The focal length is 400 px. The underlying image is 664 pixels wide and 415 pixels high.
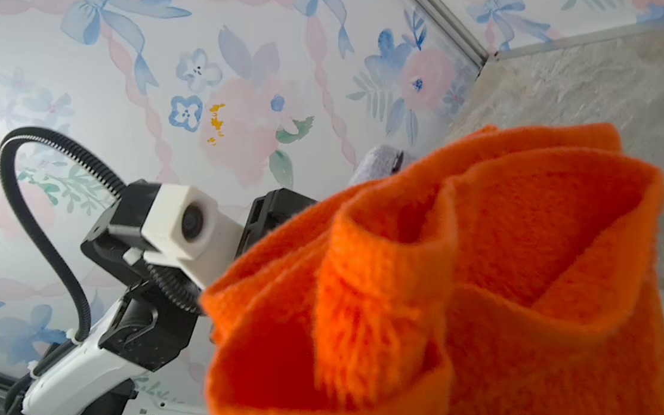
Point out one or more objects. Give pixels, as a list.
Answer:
- orange cloth (465, 328)

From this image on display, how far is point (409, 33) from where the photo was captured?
0.864 meters

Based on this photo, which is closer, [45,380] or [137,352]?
[137,352]

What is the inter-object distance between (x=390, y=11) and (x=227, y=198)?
1.651ft

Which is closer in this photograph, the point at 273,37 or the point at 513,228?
the point at 513,228

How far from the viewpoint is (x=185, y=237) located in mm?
230

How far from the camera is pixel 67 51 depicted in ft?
2.169

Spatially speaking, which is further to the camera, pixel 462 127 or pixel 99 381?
pixel 462 127

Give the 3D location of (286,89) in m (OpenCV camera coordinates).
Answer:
(-0.087, -0.219, 0.793)

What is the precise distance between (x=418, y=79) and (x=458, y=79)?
10.8cm

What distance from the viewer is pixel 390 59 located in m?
0.858

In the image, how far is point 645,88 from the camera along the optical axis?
499 mm

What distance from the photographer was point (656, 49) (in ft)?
1.684

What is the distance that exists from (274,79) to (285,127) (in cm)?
8.9

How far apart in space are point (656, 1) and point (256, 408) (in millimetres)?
737

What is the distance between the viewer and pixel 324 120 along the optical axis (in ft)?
2.723

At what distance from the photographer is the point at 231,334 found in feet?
0.248

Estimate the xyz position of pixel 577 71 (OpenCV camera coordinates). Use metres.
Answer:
(0.404, -0.209, 0.619)
